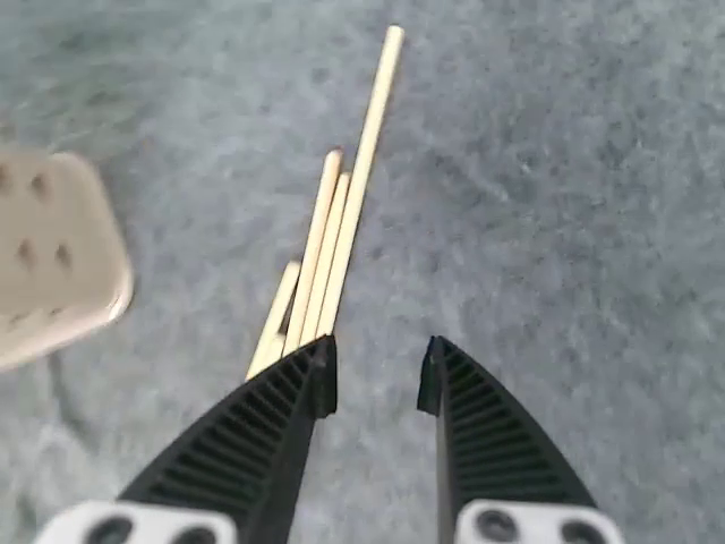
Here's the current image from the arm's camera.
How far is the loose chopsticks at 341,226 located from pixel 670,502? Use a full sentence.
The Euclidean distance from the loose chopsticks at 341,226 to pixel 670,502 measures 14.5 cm.
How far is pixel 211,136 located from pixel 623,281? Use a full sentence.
The Euclidean distance from pixel 211,136 to pixel 623,281 measures 15.7 cm.
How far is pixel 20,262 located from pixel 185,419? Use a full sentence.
The Euclidean distance from pixel 20,262 to pixel 185,419 measures 8.6 cm.
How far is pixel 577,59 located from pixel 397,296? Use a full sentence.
The Euclidean distance from pixel 577,59 to pixel 397,296 measures 9.9 cm.
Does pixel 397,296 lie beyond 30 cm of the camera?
Nope.
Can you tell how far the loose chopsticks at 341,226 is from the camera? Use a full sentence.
The depth of the loose chopsticks at 341,226 is 18.8 cm.
